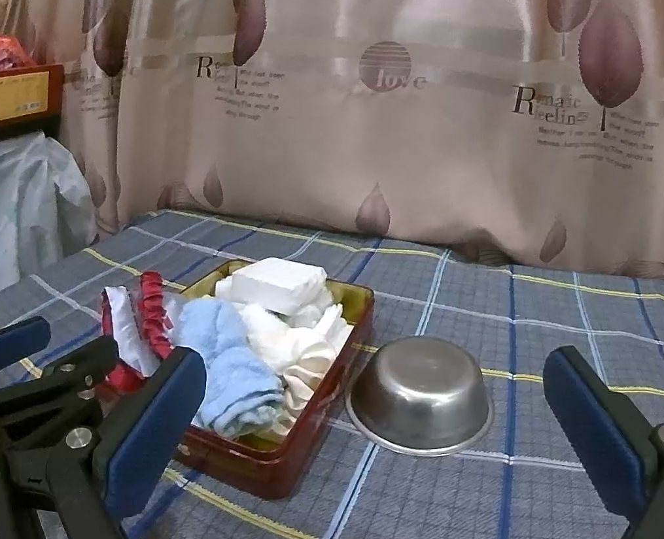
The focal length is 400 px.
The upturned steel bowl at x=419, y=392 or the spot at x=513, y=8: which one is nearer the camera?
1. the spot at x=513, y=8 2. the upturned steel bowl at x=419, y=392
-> 2
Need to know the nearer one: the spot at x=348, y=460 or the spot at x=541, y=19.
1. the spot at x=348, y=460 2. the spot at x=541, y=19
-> 1
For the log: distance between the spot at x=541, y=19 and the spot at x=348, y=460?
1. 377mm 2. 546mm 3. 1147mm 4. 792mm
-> 2
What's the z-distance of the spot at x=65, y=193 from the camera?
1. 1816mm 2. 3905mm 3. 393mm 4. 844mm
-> 4
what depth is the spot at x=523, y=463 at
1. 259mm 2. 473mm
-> 1
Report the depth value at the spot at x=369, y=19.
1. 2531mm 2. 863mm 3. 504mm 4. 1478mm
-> 3
